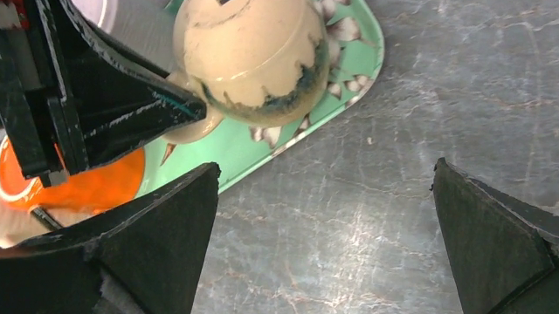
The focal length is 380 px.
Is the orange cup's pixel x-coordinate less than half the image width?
yes
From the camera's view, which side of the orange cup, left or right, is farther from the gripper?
left
